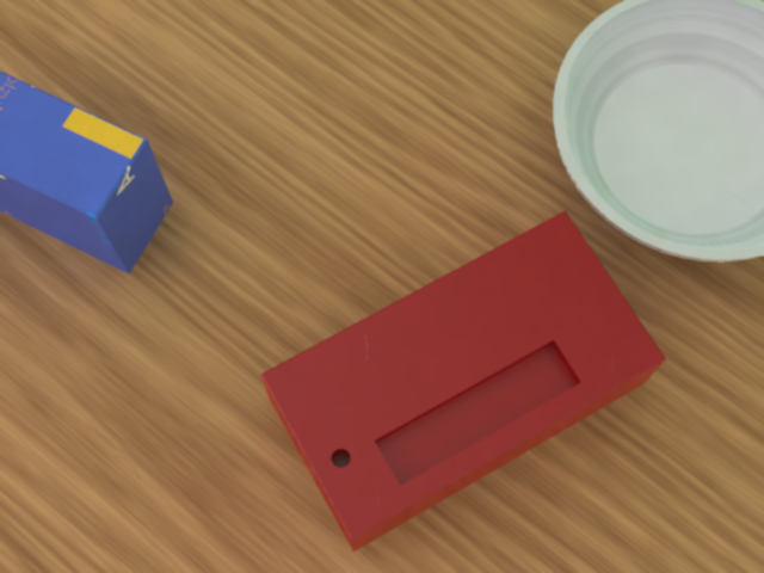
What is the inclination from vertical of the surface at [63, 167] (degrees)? 90
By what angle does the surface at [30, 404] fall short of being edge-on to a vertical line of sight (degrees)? 90
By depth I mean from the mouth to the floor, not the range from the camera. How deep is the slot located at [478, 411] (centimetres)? 0.5
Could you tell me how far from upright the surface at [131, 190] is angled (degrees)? 0
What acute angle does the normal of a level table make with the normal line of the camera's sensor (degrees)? 20
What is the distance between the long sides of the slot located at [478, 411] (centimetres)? 1.6
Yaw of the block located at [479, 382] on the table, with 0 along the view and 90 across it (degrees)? 59
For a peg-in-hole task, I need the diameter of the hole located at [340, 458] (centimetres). 0.6
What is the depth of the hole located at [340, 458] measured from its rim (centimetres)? 0.8
